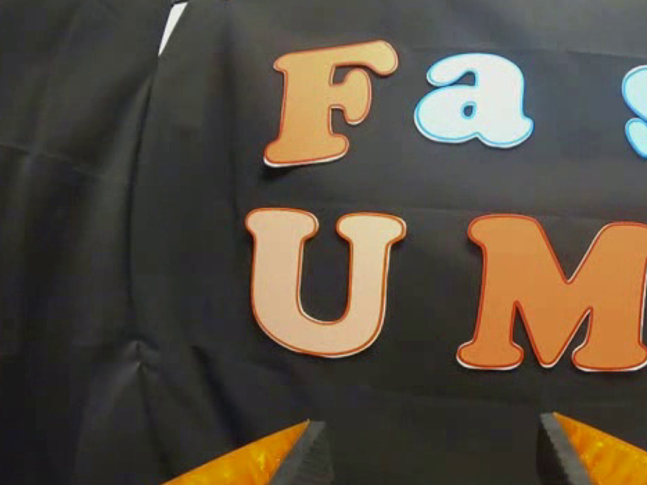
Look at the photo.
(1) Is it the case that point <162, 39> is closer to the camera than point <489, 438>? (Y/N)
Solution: N
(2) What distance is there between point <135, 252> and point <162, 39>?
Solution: Around 73.1 cm, point to point.
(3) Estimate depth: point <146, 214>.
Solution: Depth: 93.1 cm.
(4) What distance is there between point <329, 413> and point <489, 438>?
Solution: Looks like 30.6 cm.
